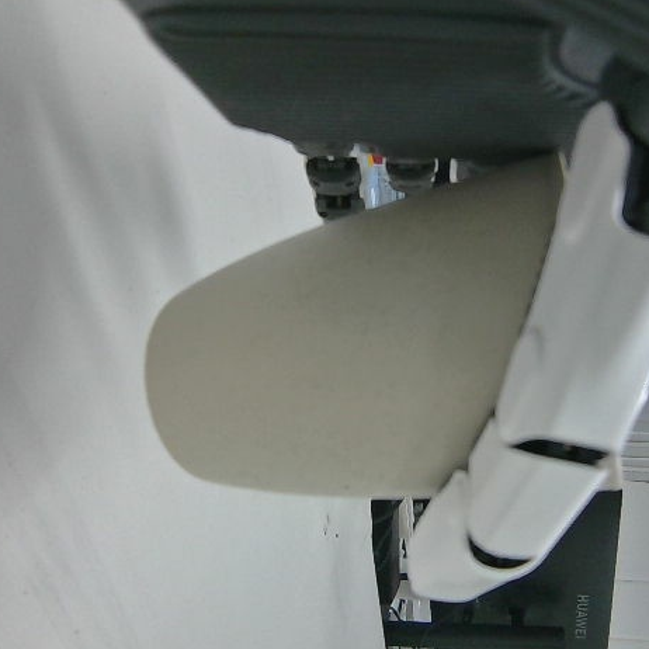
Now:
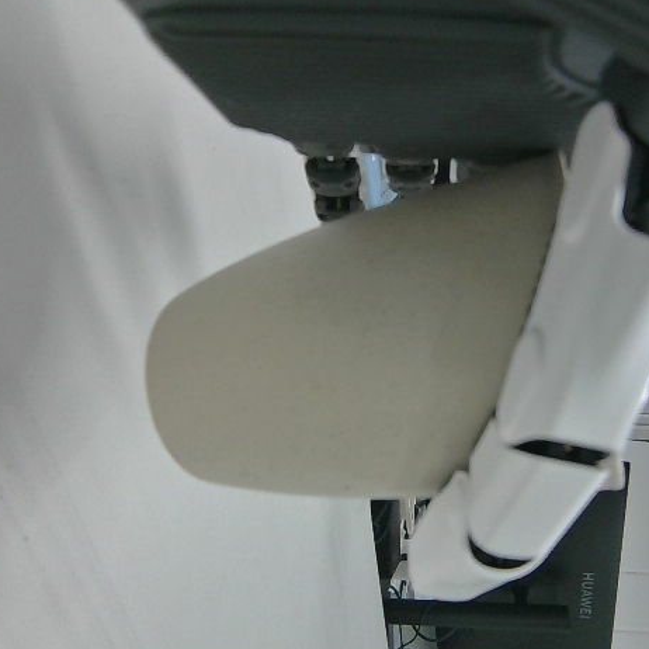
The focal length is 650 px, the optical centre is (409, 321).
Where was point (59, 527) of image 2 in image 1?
[104, 616]
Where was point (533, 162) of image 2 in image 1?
on the gripper
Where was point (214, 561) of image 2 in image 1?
[232, 620]
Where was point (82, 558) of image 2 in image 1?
[122, 640]
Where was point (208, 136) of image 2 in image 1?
[226, 230]
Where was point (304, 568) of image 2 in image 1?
[311, 611]
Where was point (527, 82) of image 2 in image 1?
on the gripper
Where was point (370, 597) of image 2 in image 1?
[372, 627]
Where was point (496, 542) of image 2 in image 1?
on the gripper
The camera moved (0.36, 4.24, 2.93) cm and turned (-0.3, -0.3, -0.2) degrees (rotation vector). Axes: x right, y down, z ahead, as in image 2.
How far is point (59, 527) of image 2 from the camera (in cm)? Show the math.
In image 1: (104, 616)
Lens distortion: small
Without the rotation = (104, 616) rotated by (0.3, 0.3, 0.2) degrees = (108, 610)
Disparity in y = 610 - 527 = 83 px
Pixels from centre = 610 - 321 = 289 px
Depth = (focal length × move down - pixels from centre × move ahead) / disparity = (650 × 4.24 - 289 × 2.93) / 83 = (2756 - 846.77) / 83 = 1909.23 / 83 = 23.0 cm
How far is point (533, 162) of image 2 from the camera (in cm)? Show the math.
In image 1: it moves with the camera, so can't triangulate
Depth ≈ 11.1 cm
